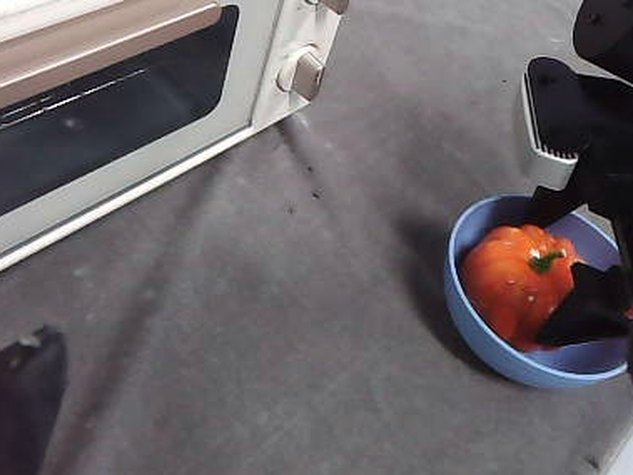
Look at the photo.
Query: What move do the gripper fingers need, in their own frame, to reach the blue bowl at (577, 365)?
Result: Right: 5.6 in, then down: 8.6 in, then forward: 11.9 in
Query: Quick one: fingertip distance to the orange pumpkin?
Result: Roughly 14.4 in
